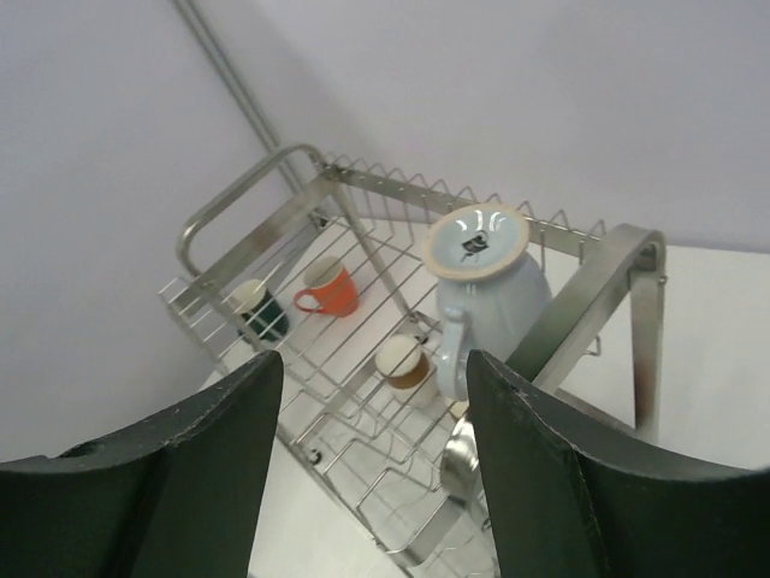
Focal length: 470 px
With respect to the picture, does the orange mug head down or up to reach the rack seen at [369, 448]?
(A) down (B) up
(A) down

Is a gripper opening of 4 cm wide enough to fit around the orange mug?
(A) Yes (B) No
(B) No

